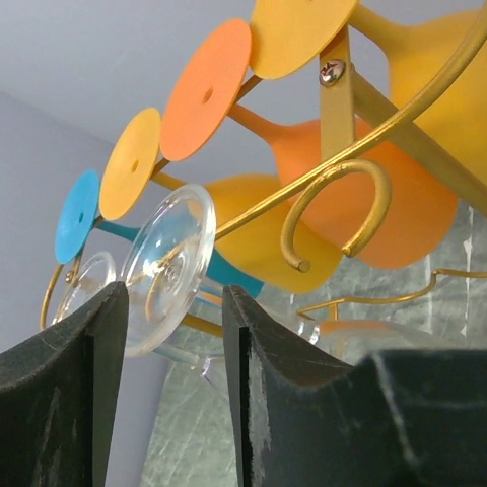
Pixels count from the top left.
Q1. How much do the fingers need to go left or right to get in line with the gold loop hook located at (x=340, y=169)? Measure in mm.
A1. Maybe 48 mm to the right.

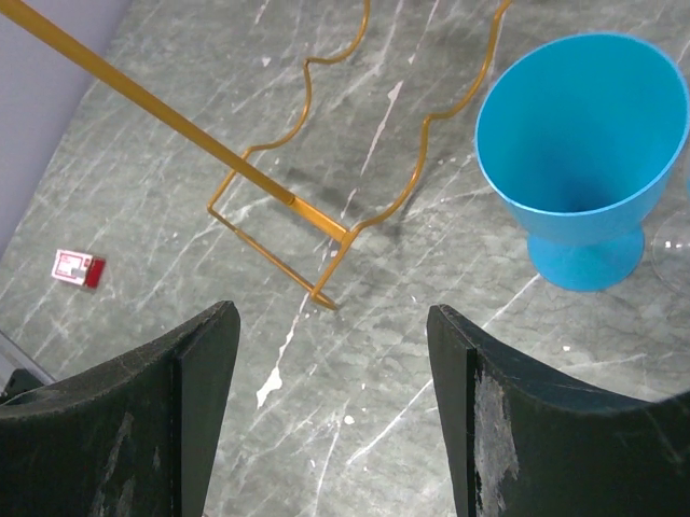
Q2. How much do the fingers need to go left or right to get in line with the blue cup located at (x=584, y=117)? Measure in mm.
A2. Maybe 126 mm to the right.

